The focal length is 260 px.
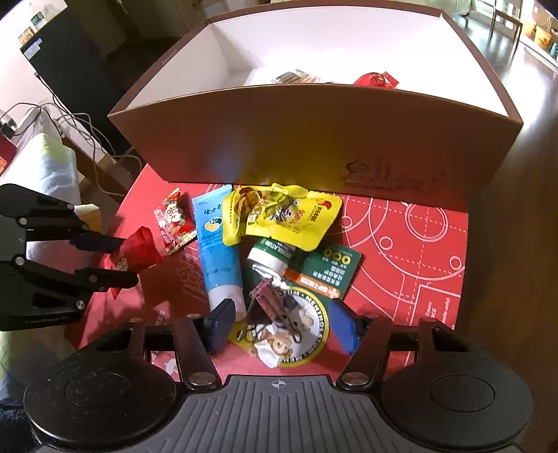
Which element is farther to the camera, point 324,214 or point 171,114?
point 324,214

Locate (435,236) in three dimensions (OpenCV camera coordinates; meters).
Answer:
(0.138, -0.003, 0.201)

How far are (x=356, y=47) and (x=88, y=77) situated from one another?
1189 mm

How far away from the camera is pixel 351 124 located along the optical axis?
0.157 metres

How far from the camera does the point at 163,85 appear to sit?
0.250 metres

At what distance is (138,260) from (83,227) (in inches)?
2.37

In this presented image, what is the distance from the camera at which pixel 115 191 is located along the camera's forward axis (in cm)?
108.7

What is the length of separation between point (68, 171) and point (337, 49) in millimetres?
482

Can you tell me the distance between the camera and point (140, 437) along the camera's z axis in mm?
34

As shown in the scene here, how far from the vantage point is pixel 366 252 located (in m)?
0.211

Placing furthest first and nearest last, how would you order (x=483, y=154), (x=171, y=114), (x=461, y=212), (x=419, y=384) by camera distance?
(x=461, y=212) > (x=171, y=114) > (x=483, y=154) > (x=419, y=384)

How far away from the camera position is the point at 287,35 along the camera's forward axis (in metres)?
0.295

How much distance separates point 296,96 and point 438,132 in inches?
3.76

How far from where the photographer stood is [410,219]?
0.698ft

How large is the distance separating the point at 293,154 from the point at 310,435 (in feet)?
0.637

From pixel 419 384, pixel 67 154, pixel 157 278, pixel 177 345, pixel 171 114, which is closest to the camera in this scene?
pixel 419 384

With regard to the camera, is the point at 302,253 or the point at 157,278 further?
the point at 157,278

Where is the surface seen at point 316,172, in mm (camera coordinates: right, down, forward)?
(32, -58, 216)

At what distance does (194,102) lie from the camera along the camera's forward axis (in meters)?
0.167

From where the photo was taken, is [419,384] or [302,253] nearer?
[419,384]

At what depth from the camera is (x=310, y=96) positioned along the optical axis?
0.144 metres

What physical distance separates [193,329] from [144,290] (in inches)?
7.68

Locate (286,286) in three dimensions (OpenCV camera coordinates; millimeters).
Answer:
(6, 38, 212)
